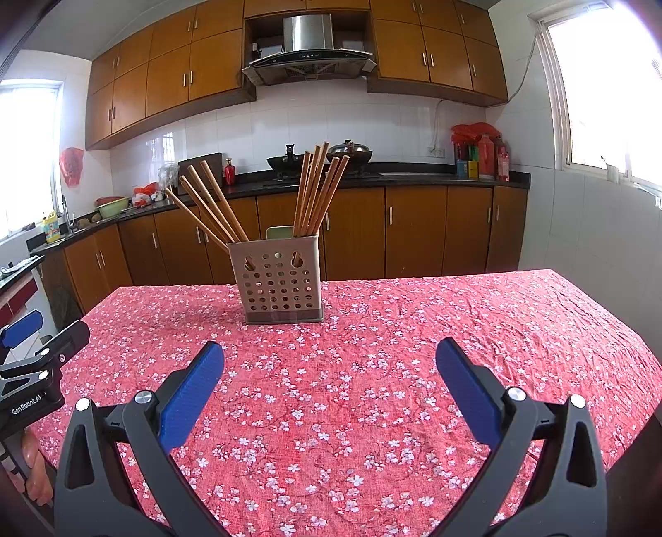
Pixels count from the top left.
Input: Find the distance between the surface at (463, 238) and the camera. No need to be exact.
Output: Depth: 162 cm.
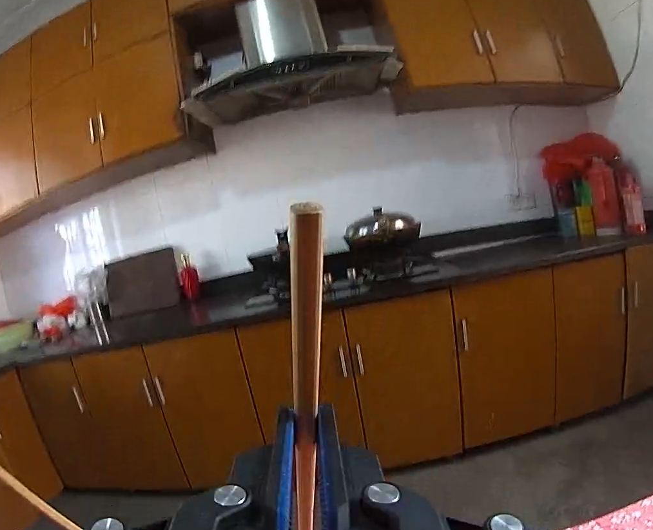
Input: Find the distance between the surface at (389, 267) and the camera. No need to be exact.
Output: Depth: 159 cm.
